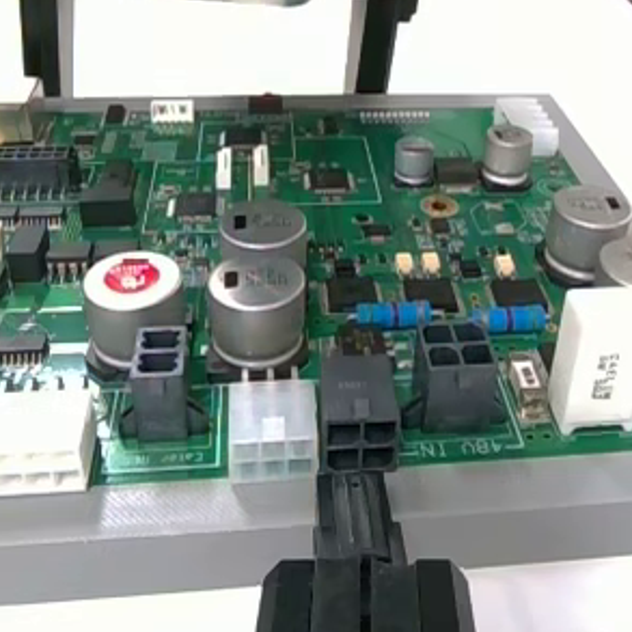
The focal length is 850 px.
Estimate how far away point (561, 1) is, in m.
0.831
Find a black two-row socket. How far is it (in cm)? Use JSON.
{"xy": [356, 406], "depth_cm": 13.7}
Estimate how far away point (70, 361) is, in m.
0.165
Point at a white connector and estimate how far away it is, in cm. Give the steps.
Location: (270, 451)
Opposite edges: (272, 380), (272, 479)
Size in pixels = 479 - 380 = 99 px
Real size: about 1.7 cm
Depth = focal length * real size / size in pixels = 850 * 1.7 / 99 = 14.6 cm
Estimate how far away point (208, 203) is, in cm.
21.5
